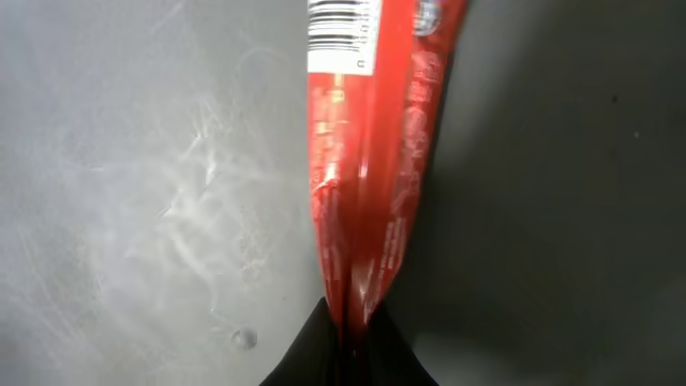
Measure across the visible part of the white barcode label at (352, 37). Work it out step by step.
Real size ≈ 1.5 cm
Edge pixels: (309, 37), (377, 37)
Size in the image = 377 − 309 = 68 px
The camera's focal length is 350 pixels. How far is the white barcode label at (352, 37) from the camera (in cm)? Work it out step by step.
Depth = focal length × real size / size in the image = 350 × 1.5 / 68 = 7.7 cm
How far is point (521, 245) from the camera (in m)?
0.092
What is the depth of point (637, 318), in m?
0.096
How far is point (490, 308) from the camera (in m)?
0.096
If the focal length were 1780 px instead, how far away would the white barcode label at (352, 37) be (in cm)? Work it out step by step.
Depth = focal length × real size / size in the image = 1780 × 1.5 / 68 = 39.3 cm
